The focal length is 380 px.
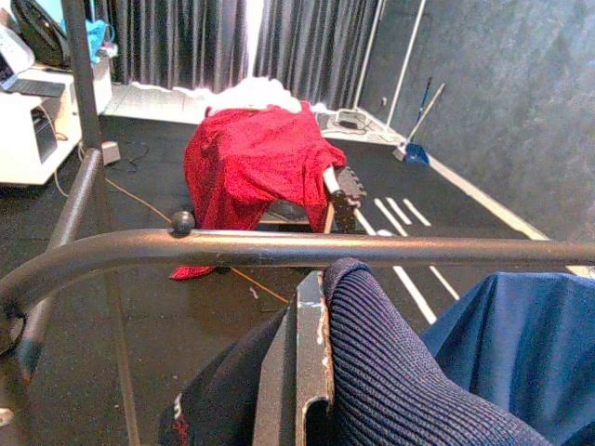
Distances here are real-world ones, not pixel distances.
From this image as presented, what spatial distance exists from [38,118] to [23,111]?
0.499ft

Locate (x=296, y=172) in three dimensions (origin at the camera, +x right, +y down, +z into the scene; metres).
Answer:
(-0.013, -0.166, 1.218)

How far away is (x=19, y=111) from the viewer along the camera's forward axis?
1.283 meters

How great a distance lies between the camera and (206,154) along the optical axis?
1288 millimetres

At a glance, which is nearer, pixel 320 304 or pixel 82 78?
pixel 320 304

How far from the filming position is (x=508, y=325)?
0.474 meters

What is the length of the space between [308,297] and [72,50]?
1.616 ft

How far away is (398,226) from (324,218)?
0.774 meters

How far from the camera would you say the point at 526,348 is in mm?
477

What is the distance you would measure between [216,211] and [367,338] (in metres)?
1.071

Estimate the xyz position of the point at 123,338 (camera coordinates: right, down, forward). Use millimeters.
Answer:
(-278, 181, 587)

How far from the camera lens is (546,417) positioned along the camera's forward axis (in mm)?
477

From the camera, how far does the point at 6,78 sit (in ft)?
4.411

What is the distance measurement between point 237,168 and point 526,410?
89.6 cm

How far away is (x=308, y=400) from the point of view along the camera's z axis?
6.2cm

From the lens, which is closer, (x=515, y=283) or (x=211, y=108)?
(x=515, y=283)

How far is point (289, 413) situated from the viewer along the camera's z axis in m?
0.062

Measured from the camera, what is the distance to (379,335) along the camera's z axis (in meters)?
0.072

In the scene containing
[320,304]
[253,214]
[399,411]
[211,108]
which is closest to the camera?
[399,411]

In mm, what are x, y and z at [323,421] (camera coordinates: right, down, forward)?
(4, 33, 62)

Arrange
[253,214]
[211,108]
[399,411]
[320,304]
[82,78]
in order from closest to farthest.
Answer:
[399,411]
[320,304]
[82,78]
[253,214]
[211,108]

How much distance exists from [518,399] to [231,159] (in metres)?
0.913
